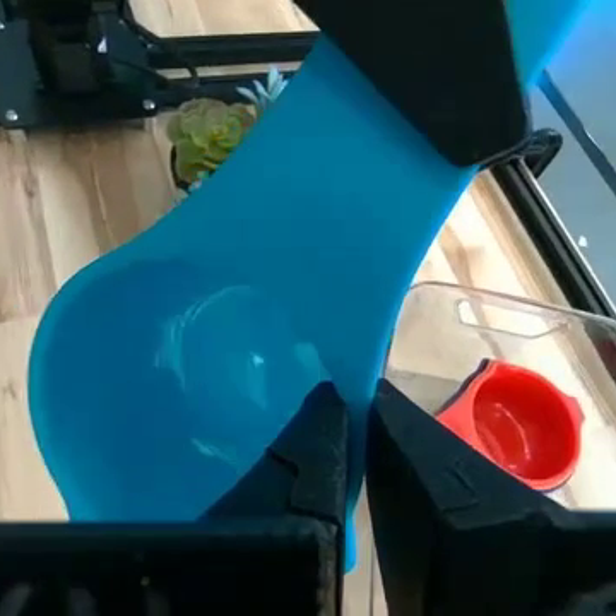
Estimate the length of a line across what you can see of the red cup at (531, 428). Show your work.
True size ≈ 8.1 cm
Edge pixels: (465, 382), (577, 461)
Size in the image = √((577 − 465)² + (461 − 382)²) = 137 px
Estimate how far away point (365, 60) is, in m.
0.08
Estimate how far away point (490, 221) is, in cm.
51.2
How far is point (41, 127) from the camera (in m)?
0.44
